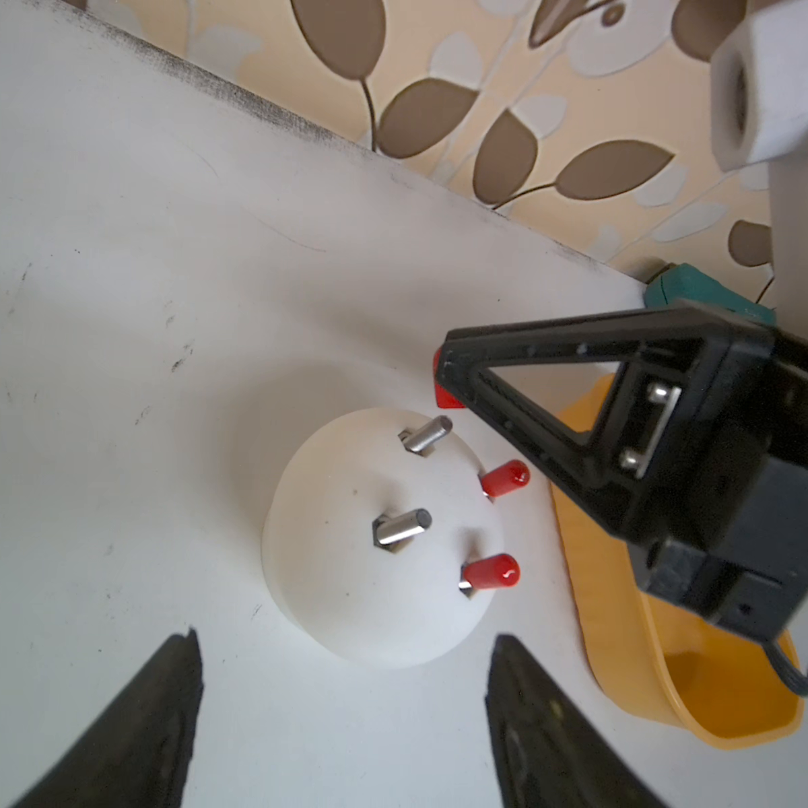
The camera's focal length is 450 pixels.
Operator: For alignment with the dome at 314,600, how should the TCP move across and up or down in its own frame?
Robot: Left: 1.3 cm and down: 6.3 cm
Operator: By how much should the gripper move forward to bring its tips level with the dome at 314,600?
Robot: About 6.8 cm
